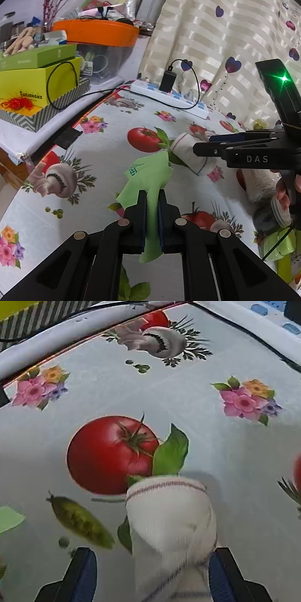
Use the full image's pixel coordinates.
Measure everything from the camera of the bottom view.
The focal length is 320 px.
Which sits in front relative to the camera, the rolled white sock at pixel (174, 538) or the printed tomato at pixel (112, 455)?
The closer one is the rolled white sock.
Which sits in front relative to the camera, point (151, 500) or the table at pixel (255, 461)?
The closer one is point (151, 500).
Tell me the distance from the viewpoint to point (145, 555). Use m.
Roughly 0.142 metres from the viewpoint.
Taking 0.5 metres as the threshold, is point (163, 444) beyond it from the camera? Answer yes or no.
no
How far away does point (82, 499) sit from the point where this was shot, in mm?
Around 206 millimetres.
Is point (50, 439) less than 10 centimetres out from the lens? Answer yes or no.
no
